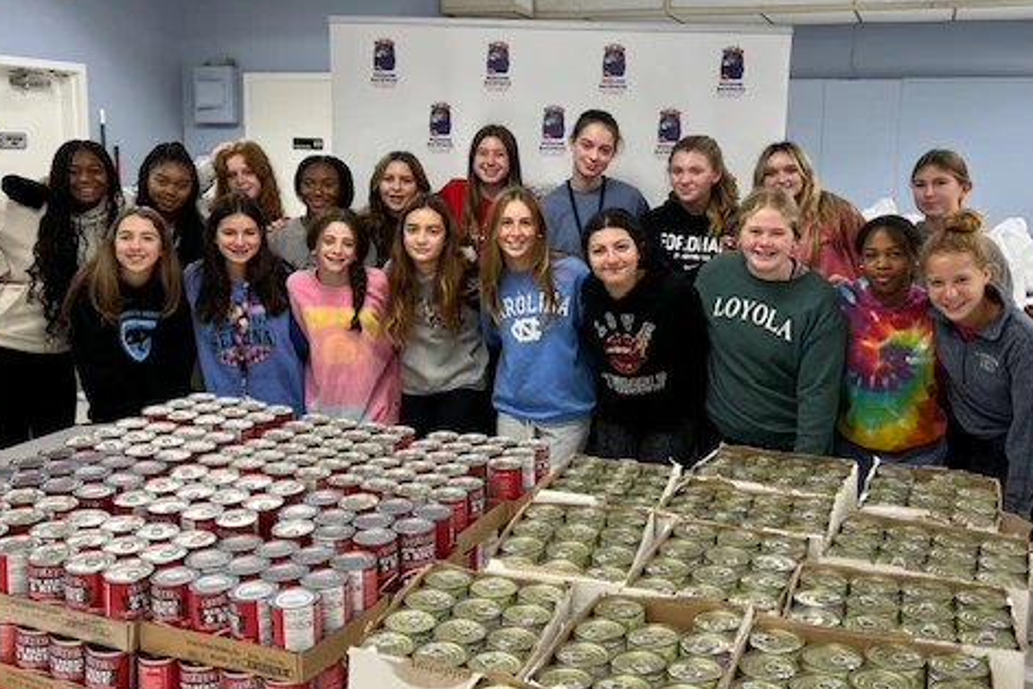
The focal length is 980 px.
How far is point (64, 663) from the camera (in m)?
1.609
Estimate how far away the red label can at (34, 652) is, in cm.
164.6
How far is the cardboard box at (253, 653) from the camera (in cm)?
154.0
